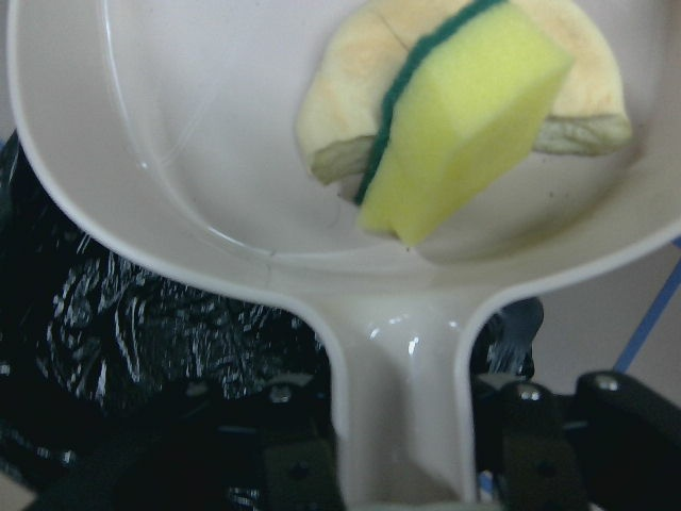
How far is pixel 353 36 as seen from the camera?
164 mm

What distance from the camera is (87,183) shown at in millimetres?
156

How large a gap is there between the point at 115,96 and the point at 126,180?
0.037 m

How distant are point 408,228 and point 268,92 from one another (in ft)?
0.249

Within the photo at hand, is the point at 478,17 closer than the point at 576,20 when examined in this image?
Yes

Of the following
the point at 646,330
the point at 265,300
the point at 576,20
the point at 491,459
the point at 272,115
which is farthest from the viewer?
the point at 646,330

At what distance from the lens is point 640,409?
0.316ft

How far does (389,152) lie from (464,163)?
2.3cm

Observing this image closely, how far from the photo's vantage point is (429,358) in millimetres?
118

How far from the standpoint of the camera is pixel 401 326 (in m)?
0.123

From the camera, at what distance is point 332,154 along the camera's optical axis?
0.172 metres

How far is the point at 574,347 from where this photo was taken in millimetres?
383

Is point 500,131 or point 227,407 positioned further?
point 500,131

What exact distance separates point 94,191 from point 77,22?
0.224 feet

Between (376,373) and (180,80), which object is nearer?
(376,373)

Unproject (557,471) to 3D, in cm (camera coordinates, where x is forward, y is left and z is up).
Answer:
(8.3, -3.6, -3.7)

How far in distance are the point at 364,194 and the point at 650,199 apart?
0.090 m

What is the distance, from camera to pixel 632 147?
16.4 cm

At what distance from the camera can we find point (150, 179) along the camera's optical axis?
0.180 metres

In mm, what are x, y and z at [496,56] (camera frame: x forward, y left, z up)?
(134, -41, 54)

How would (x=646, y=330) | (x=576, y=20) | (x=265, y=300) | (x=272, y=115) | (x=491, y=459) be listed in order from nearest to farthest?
(x=491, y=459)
(x=265, y=300)
(x=576, y=20)
(x=272, y=115)
(x=646, y=330)

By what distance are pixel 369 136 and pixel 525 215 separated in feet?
0.196

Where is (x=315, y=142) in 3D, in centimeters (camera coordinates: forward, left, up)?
(17.2, 1.0, 3.9)
